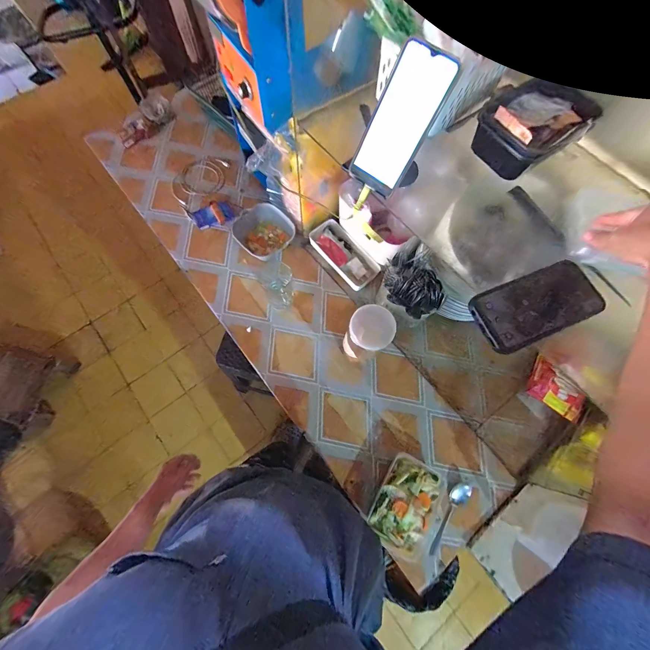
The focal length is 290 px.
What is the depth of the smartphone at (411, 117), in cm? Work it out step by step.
Edge pixels: (438, 47), (368, 186)
Actual size across the view: about 20.1 cm
Size in the image = sqrt((438 - 368)^2 + (186 - 47)^2) = 156 px
Depth = focal length * actual size / size in the image = 290 * 20.1 / 156 = 37.4 cm
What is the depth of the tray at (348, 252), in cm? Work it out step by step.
Edge pixels: (317, 227), (370, 283)
Actual size across the view: about 20.6 cm
Size in the image = sqrt((370 - 317)^2 + (283 - 227)^2) = 77 px
Depth = focal length * actual size / size in the image = 290 * 20.6 / 77 = 77.6 cm
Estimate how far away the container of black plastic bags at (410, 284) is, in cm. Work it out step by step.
Edge pixels: (414, 238), (414, 320)
Actual size across the view: about 18.9 cm
Size in the image = 320 - 238 = 82 px
Depth = focal length * actual size / size in the image = 290 * 18.9 / 82 = 66.8 cm
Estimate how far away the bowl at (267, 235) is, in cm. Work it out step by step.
Edge pixels: (244, 211), (283, 250)
Actual size across the view: about 14.7 cm
Size in the image = sqrt((283 - 244)^2 + (250 - 211)^2) = 55 px
Depth = focal length * actual size / size in the image = 290 * 14.7 / 55 = 77.5 cm
